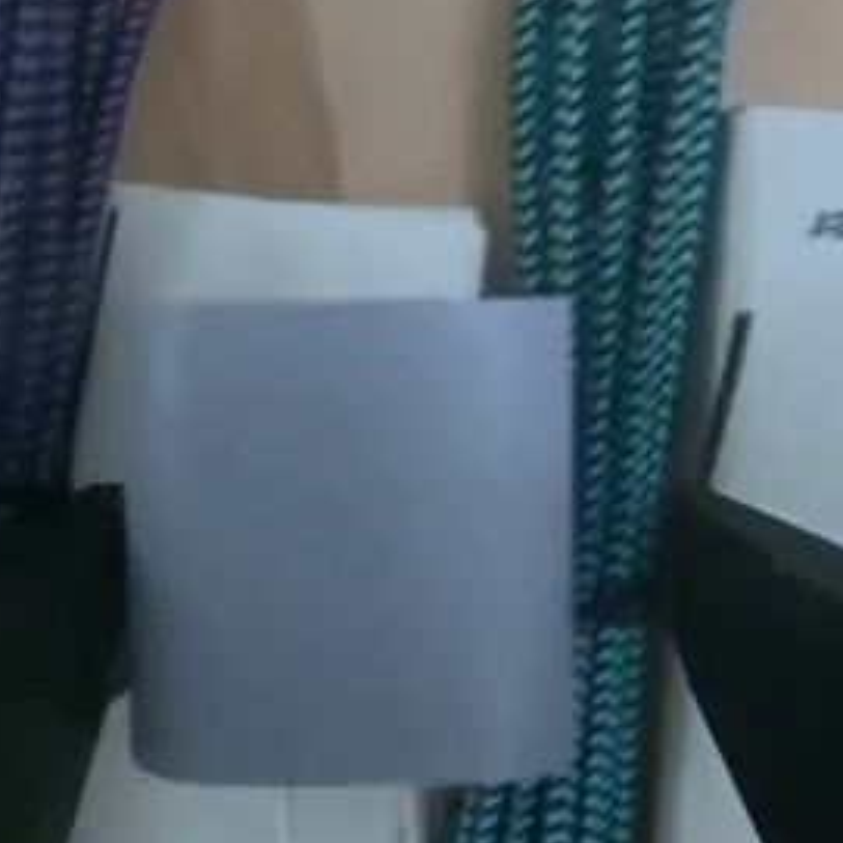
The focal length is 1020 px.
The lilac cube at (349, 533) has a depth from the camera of 4 inches.
